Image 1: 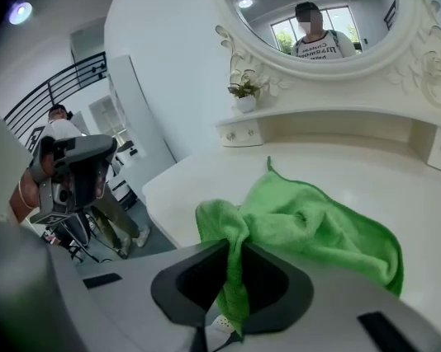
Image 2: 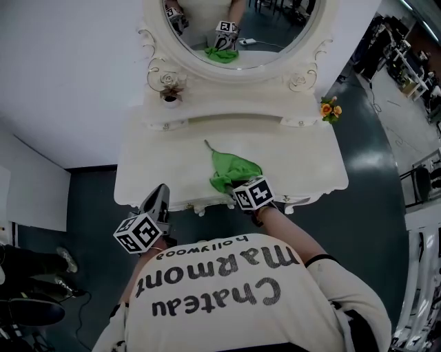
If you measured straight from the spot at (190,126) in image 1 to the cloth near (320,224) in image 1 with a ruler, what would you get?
86.7 centimetres
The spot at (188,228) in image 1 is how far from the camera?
17.5 centimetres
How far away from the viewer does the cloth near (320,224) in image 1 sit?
10.2 centimetres
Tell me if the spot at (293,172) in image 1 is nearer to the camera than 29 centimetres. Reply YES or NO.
YES
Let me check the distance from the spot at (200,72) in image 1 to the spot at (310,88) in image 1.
48.0 centimetres
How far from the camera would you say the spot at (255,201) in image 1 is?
14.4 centimetres
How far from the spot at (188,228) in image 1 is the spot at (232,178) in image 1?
12.2 centimetres
